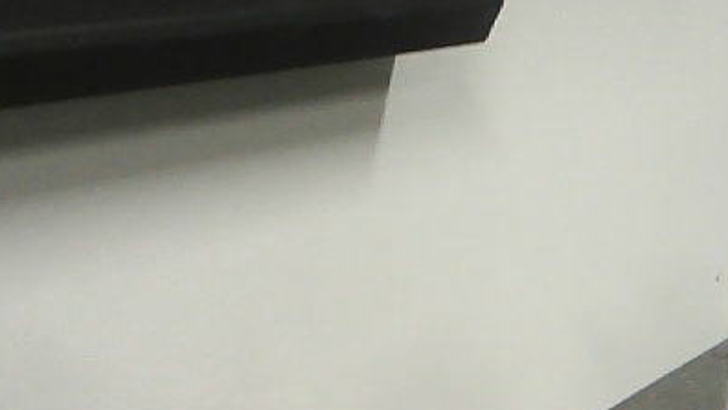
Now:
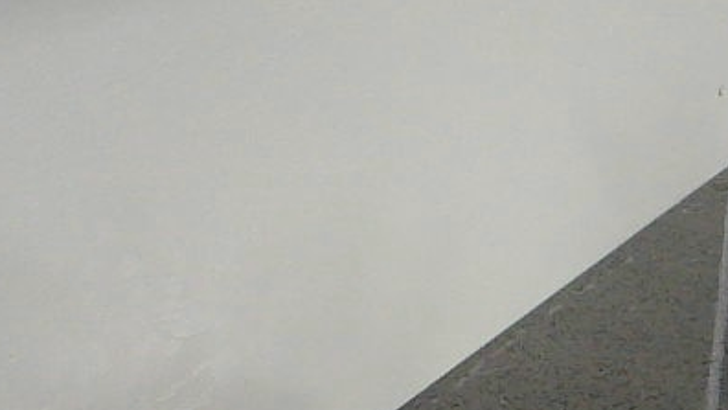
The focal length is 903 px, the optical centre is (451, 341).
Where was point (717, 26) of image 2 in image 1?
[715, 227]
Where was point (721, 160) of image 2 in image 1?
[720, 334]
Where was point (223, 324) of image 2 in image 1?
out of view
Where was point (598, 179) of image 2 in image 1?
[605, 345]
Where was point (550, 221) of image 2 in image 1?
[562, 377]
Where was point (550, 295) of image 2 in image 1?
out of view
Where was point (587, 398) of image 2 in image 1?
out of view
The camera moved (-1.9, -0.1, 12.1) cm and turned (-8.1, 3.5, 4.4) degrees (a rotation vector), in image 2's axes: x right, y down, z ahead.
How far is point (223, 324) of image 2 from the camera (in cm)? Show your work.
In image 1: out of view, so can't triangulate
Depth by eye: about 36.7 cm
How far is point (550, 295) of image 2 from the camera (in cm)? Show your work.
In image 1: out of view, so can't triangulate
Depth by eye: about 55.6 cm
